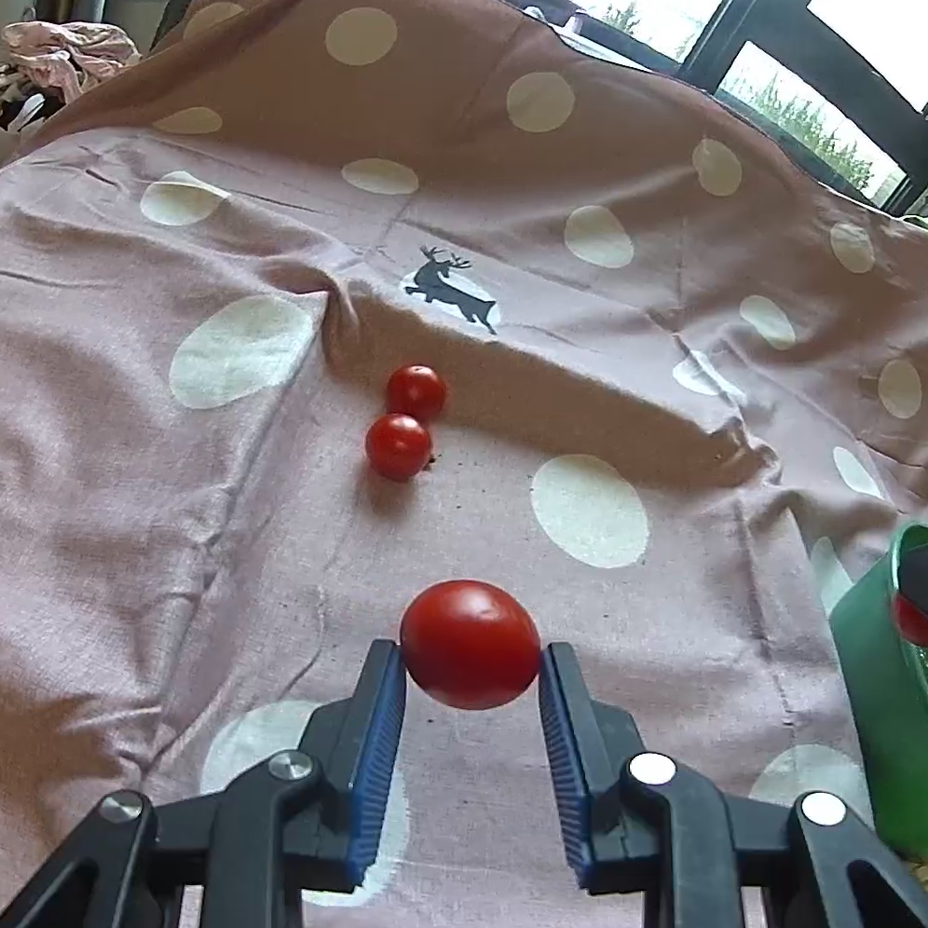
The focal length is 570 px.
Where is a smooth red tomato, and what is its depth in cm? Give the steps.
Location: (469, 658)
Opposite edges: (401, 645), (540, 645)
Size in the image = 540 - 401 = 139 px
Physical size ≈ 2.9 cm
Depth = focal length × physical size / size in the image = 570 × 2.9 / 139 = 11.9 cm
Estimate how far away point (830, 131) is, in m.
0.959
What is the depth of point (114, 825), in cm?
6.0
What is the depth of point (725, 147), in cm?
47.5
